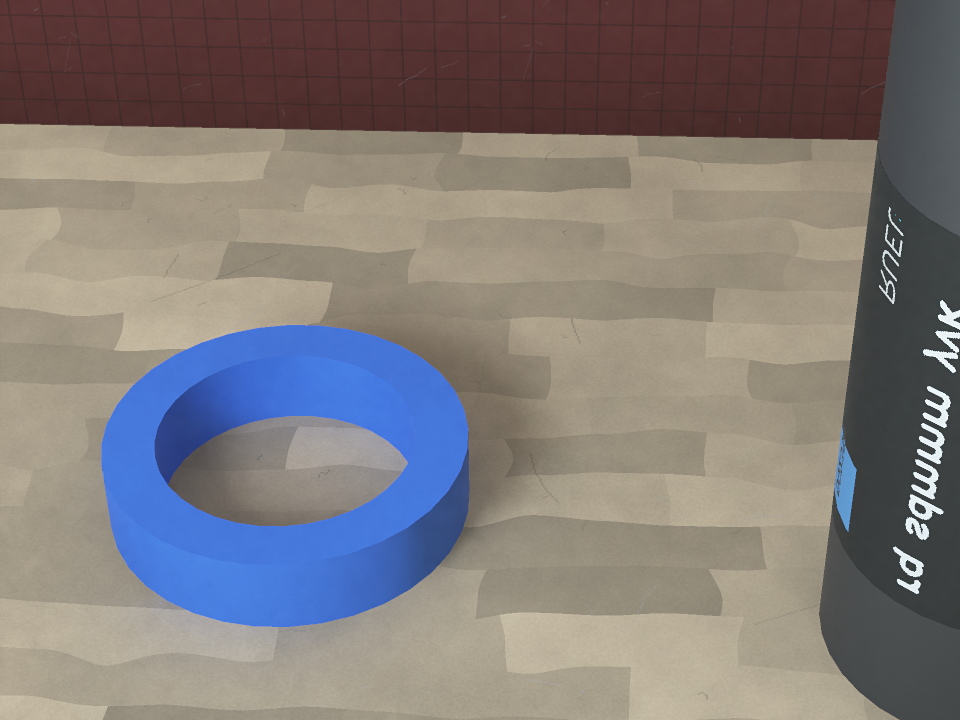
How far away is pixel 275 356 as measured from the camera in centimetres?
65.5

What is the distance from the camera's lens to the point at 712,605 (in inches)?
23.76

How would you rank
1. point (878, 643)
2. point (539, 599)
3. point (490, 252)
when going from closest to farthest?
point (878, 643) < point (539, 599) < point (490, 252)

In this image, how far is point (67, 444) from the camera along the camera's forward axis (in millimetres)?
660

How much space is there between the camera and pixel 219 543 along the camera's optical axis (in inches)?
23.25

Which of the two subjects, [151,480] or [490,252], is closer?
[151,480]

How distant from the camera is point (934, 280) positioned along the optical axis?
48.7cm

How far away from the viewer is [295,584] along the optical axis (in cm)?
58.9

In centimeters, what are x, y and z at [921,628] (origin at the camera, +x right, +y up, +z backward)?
(11.2, -6.8, -54.7)

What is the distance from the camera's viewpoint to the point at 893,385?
515mm

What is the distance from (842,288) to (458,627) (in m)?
0.20

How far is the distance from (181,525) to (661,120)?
0.56 m

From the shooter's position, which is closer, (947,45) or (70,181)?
(947,45)

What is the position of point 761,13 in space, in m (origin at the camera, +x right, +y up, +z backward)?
(0.139, 0.171, -1.058)

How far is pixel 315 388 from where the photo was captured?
2.173ft

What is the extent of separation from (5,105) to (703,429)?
1.873 feet

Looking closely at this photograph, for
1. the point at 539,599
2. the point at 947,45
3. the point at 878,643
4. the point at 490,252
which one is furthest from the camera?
the point at 490,252

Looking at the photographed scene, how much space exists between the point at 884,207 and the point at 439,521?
0.565 ft

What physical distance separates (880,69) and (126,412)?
0.56 meters

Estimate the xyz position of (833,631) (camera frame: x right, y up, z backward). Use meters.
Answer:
(0.096, -0.074, -0.582)

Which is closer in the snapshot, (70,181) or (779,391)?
(779,391)

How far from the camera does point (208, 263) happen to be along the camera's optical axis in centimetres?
73.3

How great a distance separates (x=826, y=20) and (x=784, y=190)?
1.048 ft
